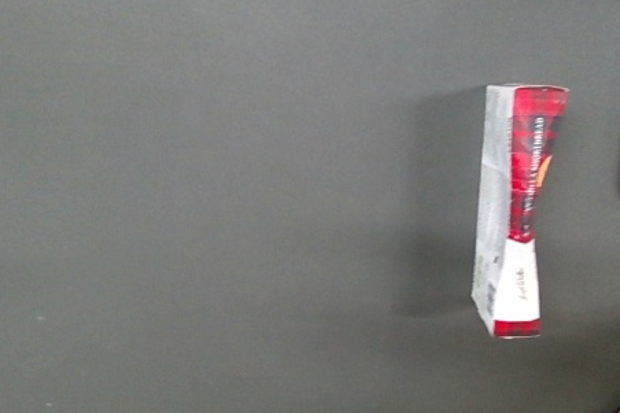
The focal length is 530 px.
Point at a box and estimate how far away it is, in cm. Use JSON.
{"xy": [523, 113], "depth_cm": 40.1}
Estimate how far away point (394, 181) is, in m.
0.53
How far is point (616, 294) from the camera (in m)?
0.55
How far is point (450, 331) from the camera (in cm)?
56.9
